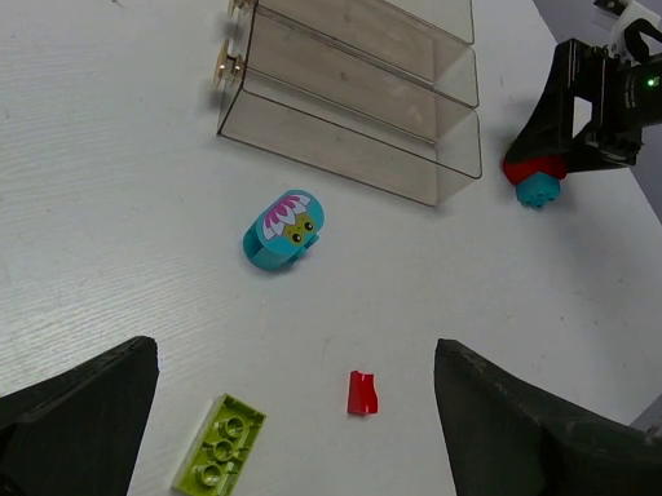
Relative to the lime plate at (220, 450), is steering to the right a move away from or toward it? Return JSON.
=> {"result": "away from"}
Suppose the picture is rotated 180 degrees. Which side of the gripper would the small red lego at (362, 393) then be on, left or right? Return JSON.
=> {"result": "left"}
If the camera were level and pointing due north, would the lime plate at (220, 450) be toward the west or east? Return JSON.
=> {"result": "west"}
